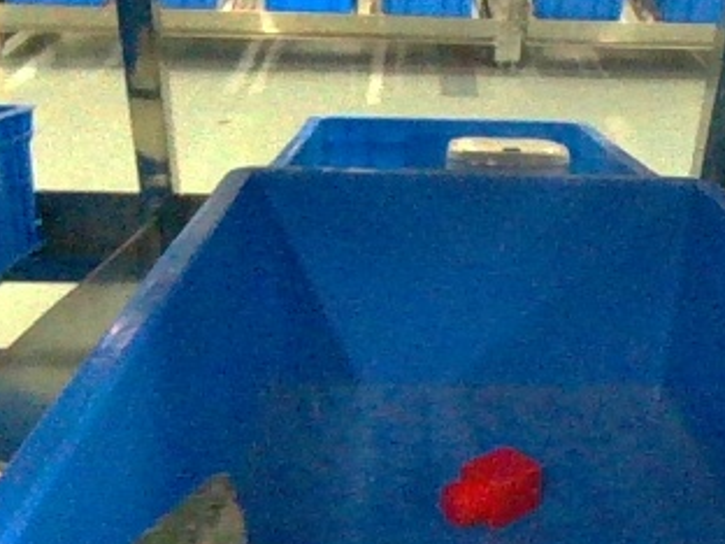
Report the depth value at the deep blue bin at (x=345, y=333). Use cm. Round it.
72 cm, roughly.
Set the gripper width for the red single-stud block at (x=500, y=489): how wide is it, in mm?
I'd say 60 mm.
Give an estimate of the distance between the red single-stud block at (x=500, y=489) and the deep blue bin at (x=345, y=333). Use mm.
About 219 mm apart.
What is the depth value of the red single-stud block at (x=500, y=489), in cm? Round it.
Looks like 55 cm.
